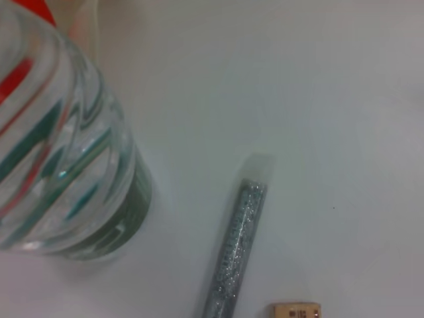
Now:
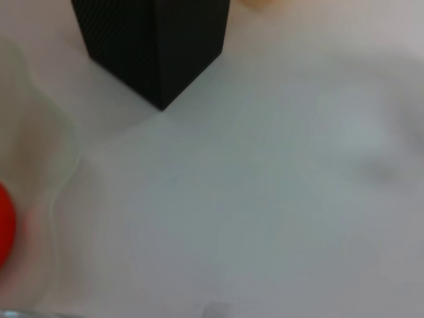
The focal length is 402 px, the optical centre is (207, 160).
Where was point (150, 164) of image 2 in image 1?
[203, 8]
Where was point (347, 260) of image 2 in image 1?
[414, 129]
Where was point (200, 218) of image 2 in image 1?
[252, 69]
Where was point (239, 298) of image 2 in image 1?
[286, 152]
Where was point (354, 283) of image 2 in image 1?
[418, 153]
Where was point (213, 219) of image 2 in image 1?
[267, 72]
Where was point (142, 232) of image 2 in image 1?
[189, 75]
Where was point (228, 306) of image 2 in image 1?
[274, 158]
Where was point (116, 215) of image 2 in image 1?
[163, 55]
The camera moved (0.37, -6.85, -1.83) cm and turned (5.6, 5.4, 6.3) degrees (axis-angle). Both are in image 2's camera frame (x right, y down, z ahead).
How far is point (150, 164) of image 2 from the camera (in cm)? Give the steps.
Same point in image 1: (203, 8)
Lens distortion: small
Without the rotation = (203, 8) rotated by (-5.6, -5.4, -6.3) degrees = (152, 54)
Disparity in y = 54 − 164 = -110 px
Pixels from centre = 54 − 160 = -106 px
Depth = (focal length × move down − pixels from centre × move ahead) / disparity = (402 × (-6.85) − (-106) × (-1.83)) / (-110) = (-2753.7 − 193.98) / (-110) = -2947.68 / (-110) = 26.8 cm
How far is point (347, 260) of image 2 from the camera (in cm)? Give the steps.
Same point in image 1: (414, 129)
Lens distortion: small
Without the rotation = (414, 129) rotated by (-5.6, -5.4, -6.3) degrees = (365, 149)
Disparity in y = 149 − 260 = -111 px
Pixels from centre = 149 − 160 = -11 px
Depth = (focal length × move down − pixels from centre × move ahead) / disparity = (402 × (-6.85) − (-11) × (-1.83)) / (-111) = (-2753.7 − 20.13) / (-111) = -2773.83 / (-111) = 25.0 cm
